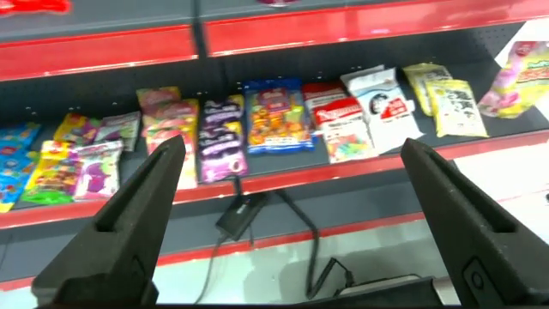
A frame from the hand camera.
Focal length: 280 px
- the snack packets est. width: 165 mm
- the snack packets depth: 742 mm
